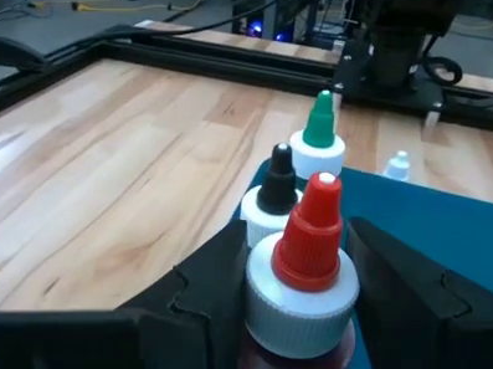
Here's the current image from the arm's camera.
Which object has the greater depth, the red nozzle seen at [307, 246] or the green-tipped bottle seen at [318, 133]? The more distant is the green-tipped bottle.
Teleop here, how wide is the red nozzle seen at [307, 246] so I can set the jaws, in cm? Around 1.2 centimeters, I'd say.
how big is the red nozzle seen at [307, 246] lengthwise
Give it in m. 0.024 meters, roughly.
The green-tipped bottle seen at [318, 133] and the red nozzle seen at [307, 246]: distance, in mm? 109 millimeters
